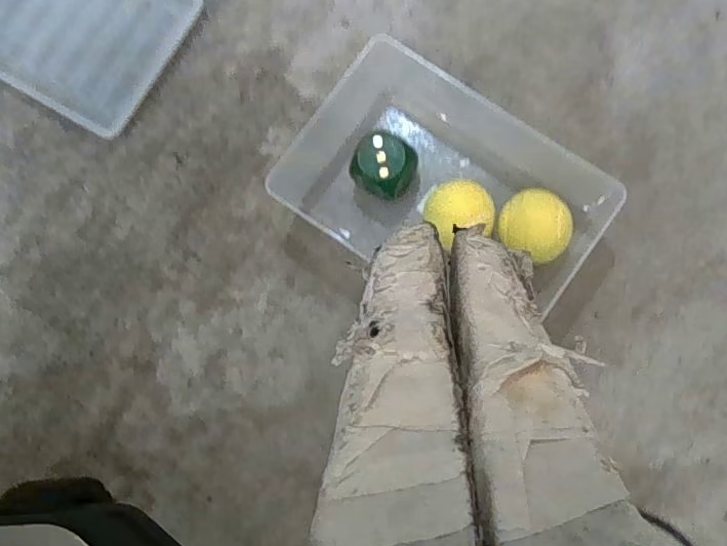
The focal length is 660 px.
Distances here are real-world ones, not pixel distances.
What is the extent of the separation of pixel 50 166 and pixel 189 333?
0.237 m

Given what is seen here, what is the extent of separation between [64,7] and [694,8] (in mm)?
667

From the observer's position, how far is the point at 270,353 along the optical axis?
0.637 m

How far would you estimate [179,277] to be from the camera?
66.2cm

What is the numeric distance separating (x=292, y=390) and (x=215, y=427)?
0.267 ft

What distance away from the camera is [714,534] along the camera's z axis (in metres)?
0.561

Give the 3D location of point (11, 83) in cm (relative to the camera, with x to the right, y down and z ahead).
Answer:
(-38.0, -20.4, 72.5)

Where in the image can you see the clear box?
(330, 180)

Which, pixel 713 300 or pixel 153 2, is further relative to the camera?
pixel 153 2

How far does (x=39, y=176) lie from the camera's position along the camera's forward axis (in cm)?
70.2

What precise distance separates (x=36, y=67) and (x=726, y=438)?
78.8cm

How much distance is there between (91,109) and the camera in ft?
2.325

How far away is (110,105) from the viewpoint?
707 mm

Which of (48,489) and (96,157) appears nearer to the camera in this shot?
(48,489)

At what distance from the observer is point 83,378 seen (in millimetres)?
654

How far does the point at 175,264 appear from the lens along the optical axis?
665 millimetres

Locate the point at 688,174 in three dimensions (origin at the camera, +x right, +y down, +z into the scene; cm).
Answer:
(31.1, -9.4, 62.2)
